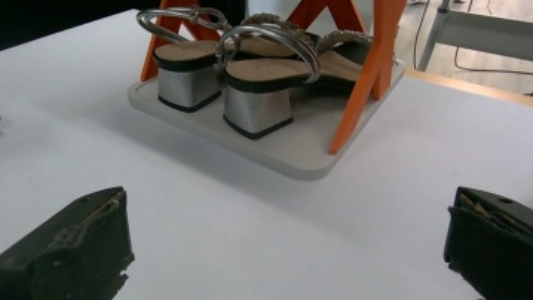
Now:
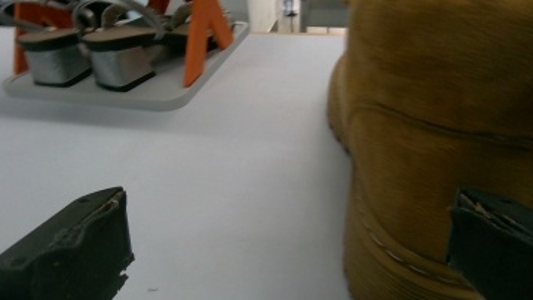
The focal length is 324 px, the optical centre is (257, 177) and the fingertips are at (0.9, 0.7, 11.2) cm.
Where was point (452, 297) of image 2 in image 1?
out of view
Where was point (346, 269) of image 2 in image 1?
out of view
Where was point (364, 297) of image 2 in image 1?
out of view
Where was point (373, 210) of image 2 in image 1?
out of view
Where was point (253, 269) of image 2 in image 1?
out of view
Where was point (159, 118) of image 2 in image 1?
[288, 185]
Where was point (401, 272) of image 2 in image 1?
out of view
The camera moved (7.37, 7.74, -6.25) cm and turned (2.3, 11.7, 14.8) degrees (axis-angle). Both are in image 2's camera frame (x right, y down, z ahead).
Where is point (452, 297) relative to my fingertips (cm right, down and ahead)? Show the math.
In image 1: out of view, so can't triangulate
Estimated depth: about 10.7 cm
Right of the camera = (x - centre x) * depth / focal length = (452 - 257) * 10.7 / 324 = 6.4 cm
Down from the camera = (y - centre y) * depth / focal length = (297 - 177) * 10.7 / 324 = 4.0 cm
Offset = (right, down, depth) - fingertips = (6.4, 4.0, 10.7) - (0.9, 0.7, 11.2) = (5.5, 3.3, -0.5) cm
Between the fingers? no
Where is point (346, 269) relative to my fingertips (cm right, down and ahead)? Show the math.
In image 1: out of view, so can't triangulate
Estimated depth: about 17.3 cm
Right of the camera = (x - centre x) * depth / focal length = (346 - 257) * 17.3 / 324 = 4.8 cm
Down from the camera = (y - centre y) * depth / focal length = (269 - 177) * 17.3 / 324 = 4.9 cm
Offset = (right, down, depth) - fingertips = (4.8, 4.9, 17.3) - (0.9, 0.7, 11.2) = (3.9, 4.2, 6.1) cm
Between the fingers? no
